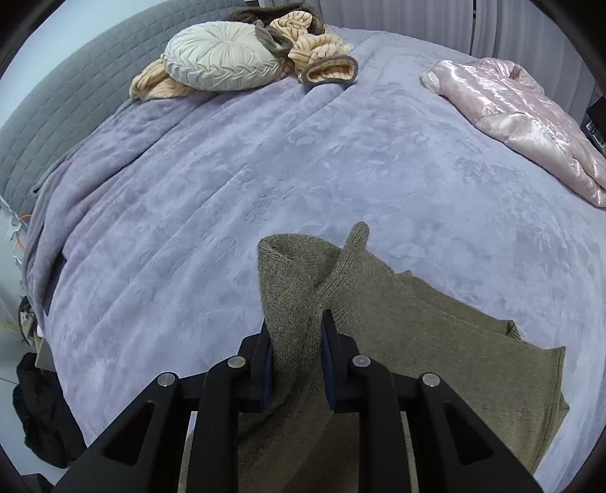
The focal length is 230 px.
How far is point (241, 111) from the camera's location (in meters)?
0.424

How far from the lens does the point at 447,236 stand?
219 mm

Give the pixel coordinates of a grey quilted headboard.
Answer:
(75,102)

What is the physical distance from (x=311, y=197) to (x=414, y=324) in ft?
0.602

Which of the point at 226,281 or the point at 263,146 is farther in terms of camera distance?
the point at 263,146

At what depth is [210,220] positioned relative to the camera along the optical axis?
0.910ft

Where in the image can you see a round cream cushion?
(224,55)

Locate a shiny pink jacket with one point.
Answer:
(530, 118)

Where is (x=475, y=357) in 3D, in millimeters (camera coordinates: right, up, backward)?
(172, -95, -159)

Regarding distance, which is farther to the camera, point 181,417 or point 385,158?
point 385,158

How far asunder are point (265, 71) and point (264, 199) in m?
0.420

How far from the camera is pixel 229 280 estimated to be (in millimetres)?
246

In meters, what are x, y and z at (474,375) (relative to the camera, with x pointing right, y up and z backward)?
(0.168, -0.111, -0.152)

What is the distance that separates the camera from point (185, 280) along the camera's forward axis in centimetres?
25.1

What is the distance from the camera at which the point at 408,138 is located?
293 mm

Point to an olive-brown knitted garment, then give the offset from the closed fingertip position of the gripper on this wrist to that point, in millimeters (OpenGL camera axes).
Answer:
(435, 341), offset (126, -39, -48)

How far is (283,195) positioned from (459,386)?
29.0 centimetres

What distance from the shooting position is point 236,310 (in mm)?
230

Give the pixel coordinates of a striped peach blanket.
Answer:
(318, 49)

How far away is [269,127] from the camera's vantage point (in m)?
0.372

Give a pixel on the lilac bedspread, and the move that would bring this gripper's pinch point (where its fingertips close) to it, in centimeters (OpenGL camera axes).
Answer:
(265, 171), offset (-4.4, 15.4, -16.7)

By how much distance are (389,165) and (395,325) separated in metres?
0.208

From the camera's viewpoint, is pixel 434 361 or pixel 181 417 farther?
pixel 434 361
